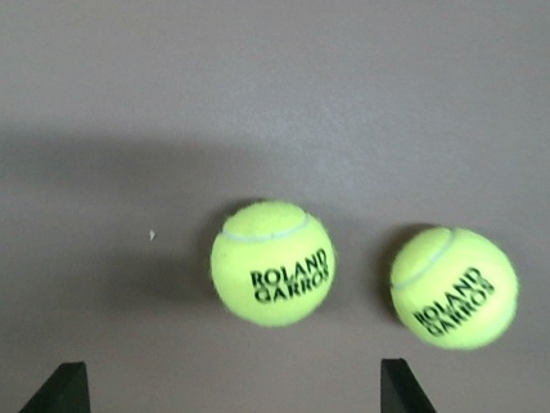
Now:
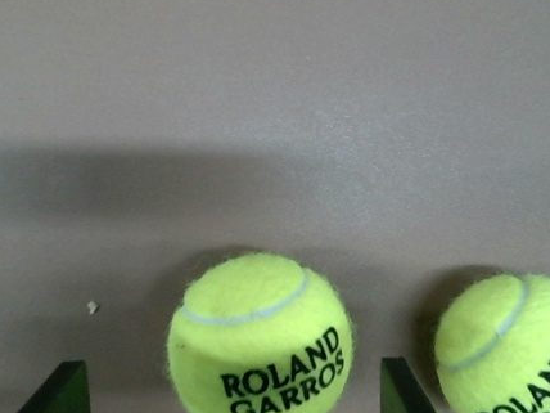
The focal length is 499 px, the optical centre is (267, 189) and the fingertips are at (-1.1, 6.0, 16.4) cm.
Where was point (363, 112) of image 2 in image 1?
[353, 109]
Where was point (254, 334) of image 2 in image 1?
[273, 248]
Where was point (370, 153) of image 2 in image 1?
[356, 138]
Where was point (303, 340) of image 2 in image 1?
[304, 254]
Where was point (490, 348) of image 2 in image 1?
[425, 270]
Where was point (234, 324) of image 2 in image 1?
[260, 241]
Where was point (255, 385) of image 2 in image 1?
[271, 279]
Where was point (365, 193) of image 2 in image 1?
[351, 167]
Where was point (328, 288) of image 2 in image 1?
[321, 226]
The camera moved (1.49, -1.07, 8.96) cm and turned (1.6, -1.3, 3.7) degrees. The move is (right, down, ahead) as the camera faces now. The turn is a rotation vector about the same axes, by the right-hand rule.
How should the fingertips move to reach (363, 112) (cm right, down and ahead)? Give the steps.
Match in image 1: (353, 109)
Lens distortion: small
With the camera's turn undone = (353, 109) rotated by (-1.6, 1.3, -3.7) degrees = (359, 117)
Parallax in y = 117 - 112 = 5 px, too small to triangulate
Depth ≈ 21.9 cm
Right of the camera = (x - centre x) × depth / focal length = (363 - 267) × 21.9 / 499 = 4.2 cm
Down from the camera = (y - centre y) × depth / focal length = (112 - 189) × 21.9 / 499 = -3.4 cm
Offset = (right, down, depth) - fingertips = (4.2, -3.4, 21.9) - (-1.1, 6.0, 16.4) = (5.3, -9.4, 5.5) cm
If I closed now, would that point be between the fingertips? no
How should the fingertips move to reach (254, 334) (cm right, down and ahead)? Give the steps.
Match in image 1: (273, 248)
Lens distortion: small
With the camera's turn undone = (273, 248) rotated by (-1.6, 1.3, -3.7) degrees = (289, 261)
Parallax in y = 261 - 334 = -73 px
Pixels from centre = 261 - 189 = 72 px
Depth = (focal length × move down - pixels from centre × move ahead) / parallax = (499 × (-1.07) - 72 × 8.96) / (-73) = (-533.93 - 645.12) / (-73) = -1179.05 / (-73) = 16.2 cm
Right of the camera = (x - centre x) × depth / focal length = (254 - 267) × 16.2 / 499 = -0.4 cm
Down from the camera = (y - centre y) × depth / focal length = (334 - 189) × 16.2 / 499 = 4.7 cm
Offset = (right, down, depth) - fingertips = (-0.4, 4.7, 16.2) - (-1.1, 6.0, 16.4) = (0.7, -1.3, -0.2) cm
If I closed now, would that point be between the fingertips? maybe
